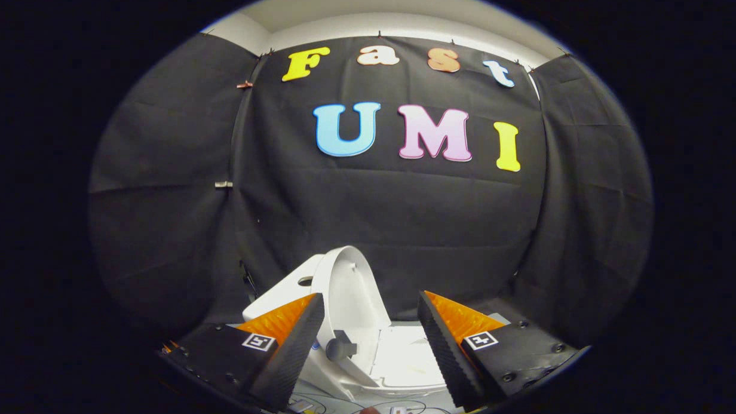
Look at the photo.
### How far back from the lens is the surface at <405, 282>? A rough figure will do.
100 centimetres.

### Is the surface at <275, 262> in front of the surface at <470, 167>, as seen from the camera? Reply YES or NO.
NO.

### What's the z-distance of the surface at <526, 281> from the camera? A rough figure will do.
82 centimetres.

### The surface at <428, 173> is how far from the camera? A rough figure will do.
87 centimetres.

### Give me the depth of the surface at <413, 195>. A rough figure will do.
90 centimetres.

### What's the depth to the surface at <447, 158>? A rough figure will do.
84 centimetres.

